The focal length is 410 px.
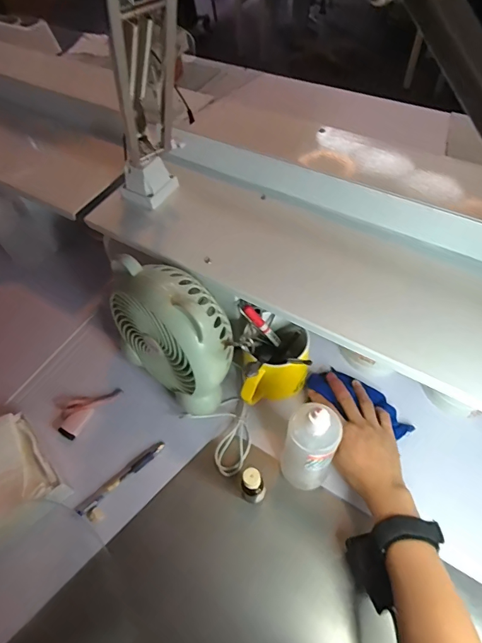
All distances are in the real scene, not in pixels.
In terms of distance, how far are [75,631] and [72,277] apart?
0.654 metres

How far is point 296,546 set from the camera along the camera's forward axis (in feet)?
1.567

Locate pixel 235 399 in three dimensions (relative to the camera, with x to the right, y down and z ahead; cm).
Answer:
(-0.9, 10.9, 57.9)

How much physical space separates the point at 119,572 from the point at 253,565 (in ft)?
0.497

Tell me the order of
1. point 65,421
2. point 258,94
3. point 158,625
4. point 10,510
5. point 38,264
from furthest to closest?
point 258,94
point 38,264
point 65,421
point 10,510
point 158,625

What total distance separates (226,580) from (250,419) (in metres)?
0.184

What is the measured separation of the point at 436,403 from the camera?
554 mm

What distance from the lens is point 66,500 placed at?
1.715ft

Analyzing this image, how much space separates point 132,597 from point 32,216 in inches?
25.76

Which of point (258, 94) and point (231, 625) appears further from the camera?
point (258, 94)

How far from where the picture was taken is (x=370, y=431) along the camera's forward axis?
19.30 inches

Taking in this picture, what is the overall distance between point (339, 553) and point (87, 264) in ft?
2.333

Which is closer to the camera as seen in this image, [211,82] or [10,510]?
[10,510]

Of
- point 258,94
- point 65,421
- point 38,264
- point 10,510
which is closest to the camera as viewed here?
point 10,510

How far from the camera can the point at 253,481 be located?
0.448m

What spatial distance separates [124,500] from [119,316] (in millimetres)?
236

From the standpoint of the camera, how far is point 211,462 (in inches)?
20.71

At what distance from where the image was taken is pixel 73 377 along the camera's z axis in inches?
26.13

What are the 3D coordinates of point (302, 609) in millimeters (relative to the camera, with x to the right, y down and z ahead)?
(66, 311, 447)

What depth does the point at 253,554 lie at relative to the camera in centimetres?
47.7

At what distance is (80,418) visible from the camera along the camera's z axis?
57.9cm

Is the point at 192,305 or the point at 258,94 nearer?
the point at 192,305

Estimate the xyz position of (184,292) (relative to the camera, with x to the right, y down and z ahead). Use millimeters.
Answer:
(-63, -32, 459)
